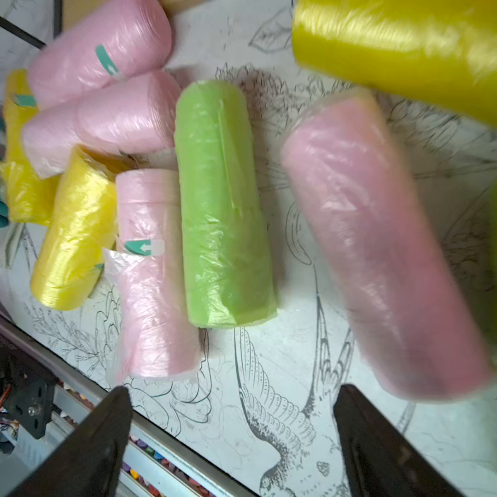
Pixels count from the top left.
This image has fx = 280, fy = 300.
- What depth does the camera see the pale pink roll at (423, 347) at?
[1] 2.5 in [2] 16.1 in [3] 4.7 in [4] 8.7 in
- [3] 4.7 in
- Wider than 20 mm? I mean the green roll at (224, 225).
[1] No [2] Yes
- [2] Yes
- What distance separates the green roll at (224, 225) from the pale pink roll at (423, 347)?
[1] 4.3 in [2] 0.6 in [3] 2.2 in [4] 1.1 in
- [1] 4.3 in
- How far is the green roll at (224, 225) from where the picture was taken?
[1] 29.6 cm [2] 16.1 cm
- [2] 16.1 cm
